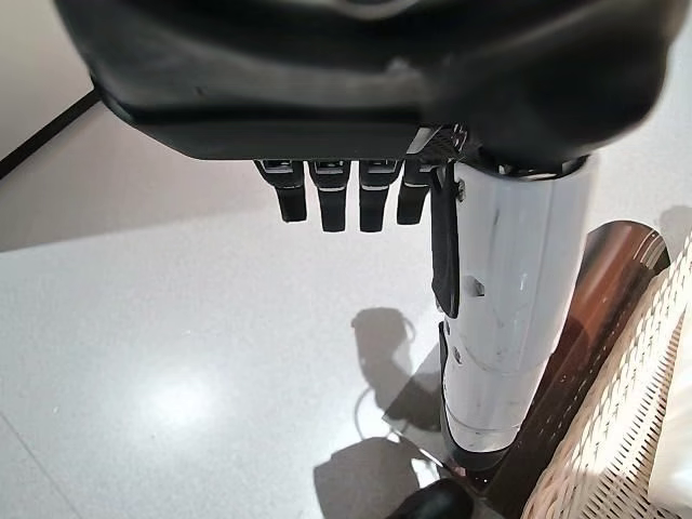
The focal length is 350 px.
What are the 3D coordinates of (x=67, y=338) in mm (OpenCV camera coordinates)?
(-517, 150, 630)

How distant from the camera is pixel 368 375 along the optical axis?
0.572 m

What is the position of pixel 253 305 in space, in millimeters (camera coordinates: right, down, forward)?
(-182, 90, 631)

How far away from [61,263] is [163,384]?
0.342 meters

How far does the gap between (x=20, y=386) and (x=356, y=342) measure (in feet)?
1.926

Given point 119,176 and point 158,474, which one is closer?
point 158,474

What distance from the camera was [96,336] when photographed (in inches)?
24.73

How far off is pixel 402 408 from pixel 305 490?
0.185 metres

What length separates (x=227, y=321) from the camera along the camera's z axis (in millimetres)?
622

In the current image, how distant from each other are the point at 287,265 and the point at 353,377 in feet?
0.769

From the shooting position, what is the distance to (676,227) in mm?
618

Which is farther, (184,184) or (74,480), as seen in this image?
(184,184)

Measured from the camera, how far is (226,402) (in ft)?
1.874

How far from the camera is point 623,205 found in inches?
25.40

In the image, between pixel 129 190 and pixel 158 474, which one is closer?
pixel 158 474

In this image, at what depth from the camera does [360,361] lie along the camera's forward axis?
0.582 m

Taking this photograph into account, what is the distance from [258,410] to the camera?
56.4 cm

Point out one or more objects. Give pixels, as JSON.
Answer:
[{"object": "dark brown box", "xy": [584, 324]}]
